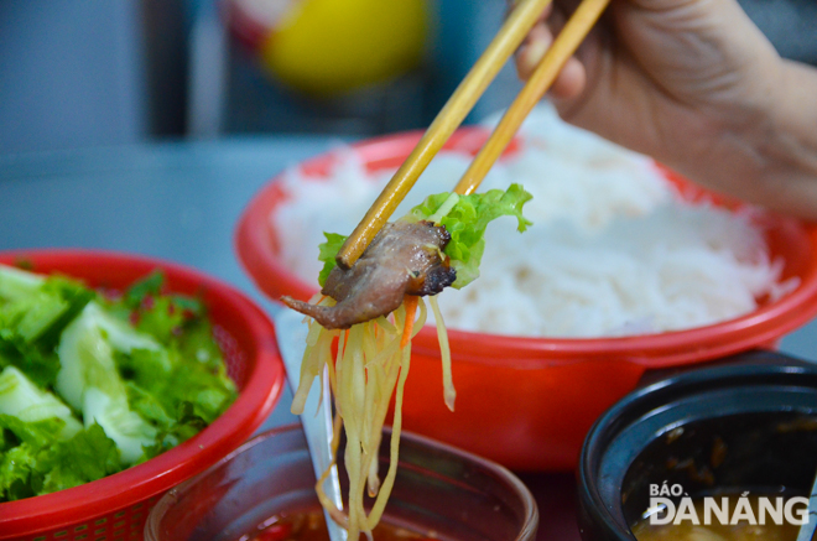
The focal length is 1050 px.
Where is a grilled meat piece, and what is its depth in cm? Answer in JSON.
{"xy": [385, 275], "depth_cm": 33.9}
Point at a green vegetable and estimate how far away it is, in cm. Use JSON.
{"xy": [457, 224], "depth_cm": 35.7}
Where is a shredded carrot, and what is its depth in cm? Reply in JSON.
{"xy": [409, 320], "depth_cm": 35.8}
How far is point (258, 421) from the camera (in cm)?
40.8
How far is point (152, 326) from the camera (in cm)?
48.4
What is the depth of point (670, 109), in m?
0.523
